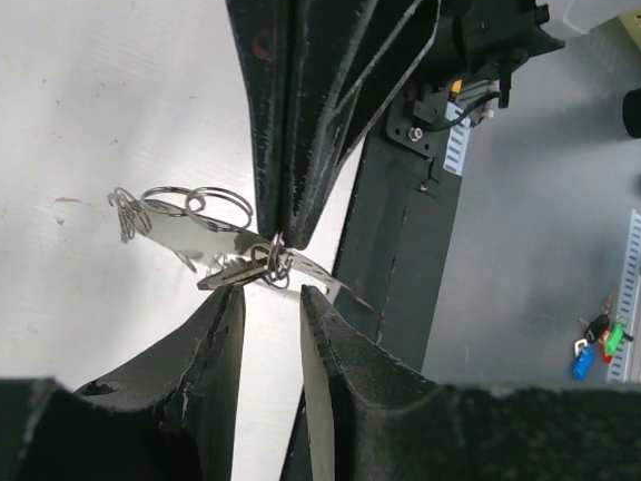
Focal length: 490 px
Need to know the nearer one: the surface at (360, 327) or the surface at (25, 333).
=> The surface at (25, 333).
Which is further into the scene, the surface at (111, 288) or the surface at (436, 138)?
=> The surface at (436, 138).
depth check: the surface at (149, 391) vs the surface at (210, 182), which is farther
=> The surface at (210, 182).
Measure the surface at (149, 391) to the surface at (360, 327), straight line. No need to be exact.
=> Approximately 407 mm.
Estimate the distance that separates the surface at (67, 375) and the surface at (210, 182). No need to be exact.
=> Approximately 181 mm.
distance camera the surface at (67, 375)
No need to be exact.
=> Approximately 332 mm.
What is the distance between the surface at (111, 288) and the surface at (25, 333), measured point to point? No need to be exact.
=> Approximately 65 mm.
